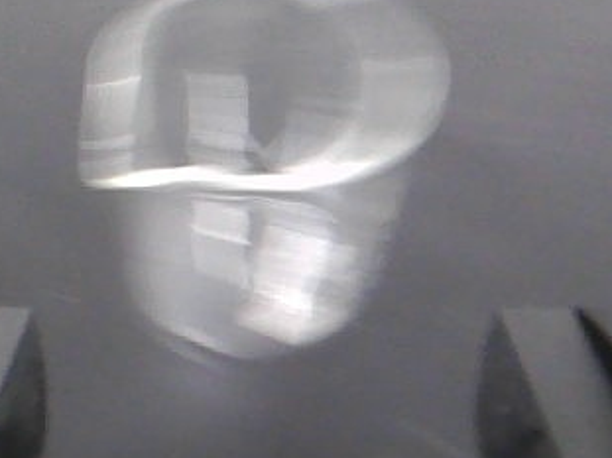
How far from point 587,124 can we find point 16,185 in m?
0.147

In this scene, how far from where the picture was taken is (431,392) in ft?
0.724

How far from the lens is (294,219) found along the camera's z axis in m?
0.225

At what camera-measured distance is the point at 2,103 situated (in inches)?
9.64

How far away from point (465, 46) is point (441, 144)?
0.104ft

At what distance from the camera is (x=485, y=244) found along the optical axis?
0.245m

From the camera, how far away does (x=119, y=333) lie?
0.728 ft

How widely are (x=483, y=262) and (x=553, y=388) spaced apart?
144 millimetres

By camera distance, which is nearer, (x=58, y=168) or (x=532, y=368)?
(x=532, y=368)

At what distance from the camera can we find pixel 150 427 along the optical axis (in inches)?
8.31

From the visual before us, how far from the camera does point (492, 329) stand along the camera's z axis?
113mm

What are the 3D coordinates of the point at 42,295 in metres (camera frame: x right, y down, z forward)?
(-0.061, 0.015, 0.224)

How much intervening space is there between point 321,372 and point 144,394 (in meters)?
0.039

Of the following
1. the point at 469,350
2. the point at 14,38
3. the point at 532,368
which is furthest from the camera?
the point at 14,38

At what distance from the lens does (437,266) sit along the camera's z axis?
24.1 cm

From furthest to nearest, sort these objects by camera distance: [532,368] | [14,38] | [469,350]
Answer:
1. [14,38]
2. [469,350]
3. [532,368]

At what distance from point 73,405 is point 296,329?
0.052 metres

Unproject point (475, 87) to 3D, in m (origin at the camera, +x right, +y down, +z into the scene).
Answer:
(0.047, -0.039, 0.267)

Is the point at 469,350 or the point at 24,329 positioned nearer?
the point at 24,329

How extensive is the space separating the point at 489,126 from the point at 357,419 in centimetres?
8.9

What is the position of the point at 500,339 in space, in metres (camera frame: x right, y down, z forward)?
(0.021, 0.012, 0.111)

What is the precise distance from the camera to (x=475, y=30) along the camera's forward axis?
276 mm

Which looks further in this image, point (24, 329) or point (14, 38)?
point (14, 38)
